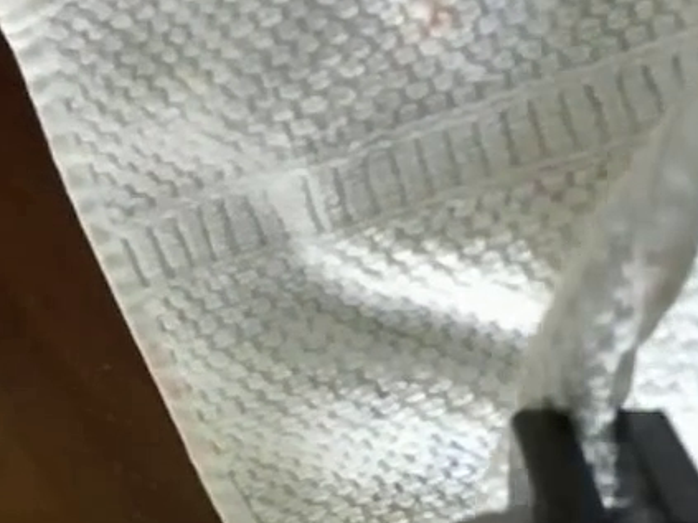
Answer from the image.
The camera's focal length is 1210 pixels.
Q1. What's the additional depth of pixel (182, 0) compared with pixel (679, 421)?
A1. 0.066 m

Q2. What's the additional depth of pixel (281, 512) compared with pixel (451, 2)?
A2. 0.036 m

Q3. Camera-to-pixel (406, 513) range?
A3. 0.260 m

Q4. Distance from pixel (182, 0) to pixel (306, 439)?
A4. 0.093 m

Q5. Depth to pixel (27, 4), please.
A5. 0.250 m

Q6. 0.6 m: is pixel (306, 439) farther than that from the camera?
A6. Nope

